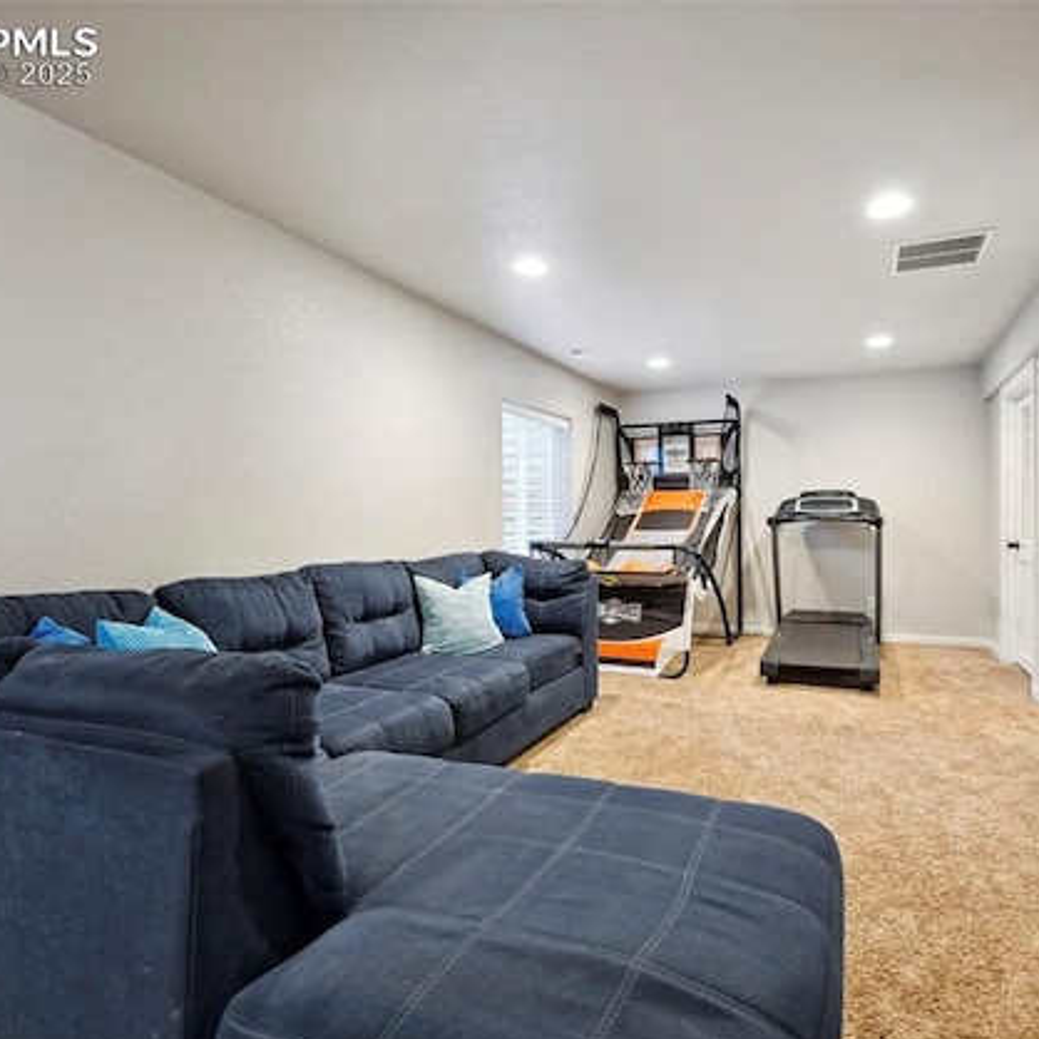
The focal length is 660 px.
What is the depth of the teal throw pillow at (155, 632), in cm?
196.6
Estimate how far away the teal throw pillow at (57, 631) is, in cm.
171.1
